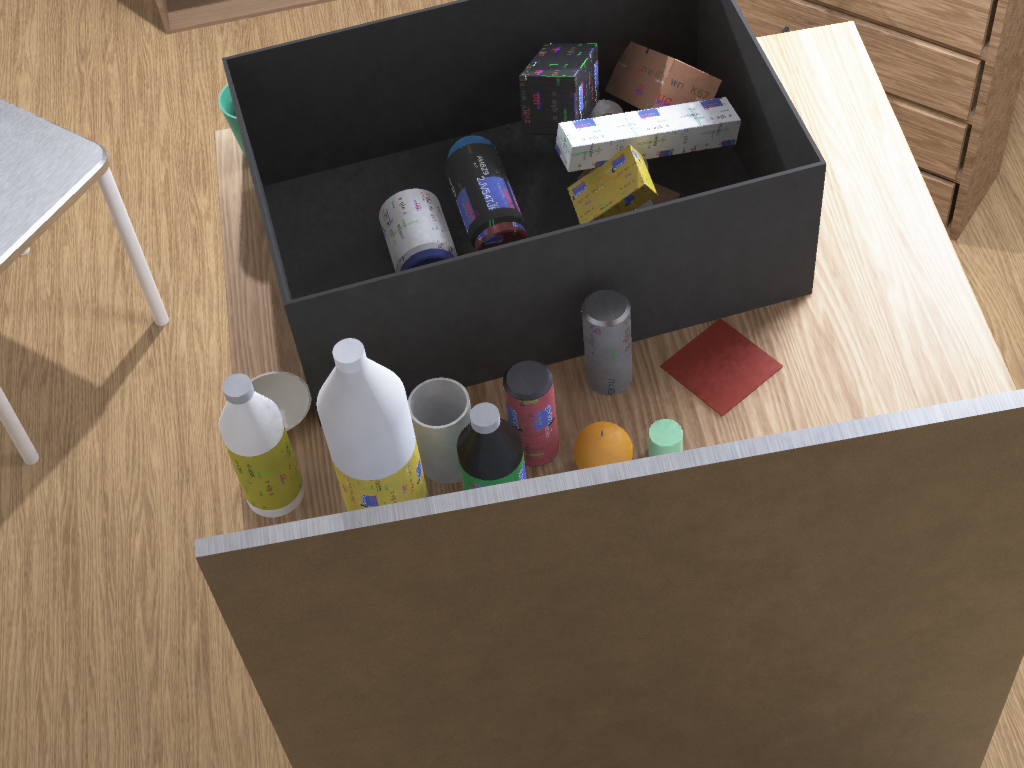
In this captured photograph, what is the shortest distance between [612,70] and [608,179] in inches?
11.52

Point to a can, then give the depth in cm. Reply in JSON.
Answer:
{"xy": [532, 410], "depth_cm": 171.2}

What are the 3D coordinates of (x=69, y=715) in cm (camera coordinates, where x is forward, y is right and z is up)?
(270.6, -74.0, -55.5)

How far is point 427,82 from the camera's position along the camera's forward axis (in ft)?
6.65

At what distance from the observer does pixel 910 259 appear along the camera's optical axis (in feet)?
6.36

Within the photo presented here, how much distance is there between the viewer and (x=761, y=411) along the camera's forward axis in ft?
5.98

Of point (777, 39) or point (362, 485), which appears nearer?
point (362, 485)

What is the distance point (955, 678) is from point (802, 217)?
632mm

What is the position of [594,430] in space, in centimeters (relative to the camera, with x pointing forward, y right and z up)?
(175.4, 8.9, -5.0)

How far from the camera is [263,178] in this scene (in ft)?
6.82

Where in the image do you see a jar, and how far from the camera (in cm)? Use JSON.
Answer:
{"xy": [484, 196], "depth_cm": 191.4}

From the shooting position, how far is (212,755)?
2.64 m

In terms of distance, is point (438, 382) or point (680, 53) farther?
point (680, 53)

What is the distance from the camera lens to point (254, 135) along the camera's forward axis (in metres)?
2.02

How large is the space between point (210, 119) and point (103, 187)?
699 millimetres

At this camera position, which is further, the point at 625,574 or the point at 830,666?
the point at 830,666

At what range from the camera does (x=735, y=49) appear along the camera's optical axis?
6.375ft

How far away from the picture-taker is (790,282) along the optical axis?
188.9cm

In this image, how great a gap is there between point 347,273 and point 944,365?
0.72 m
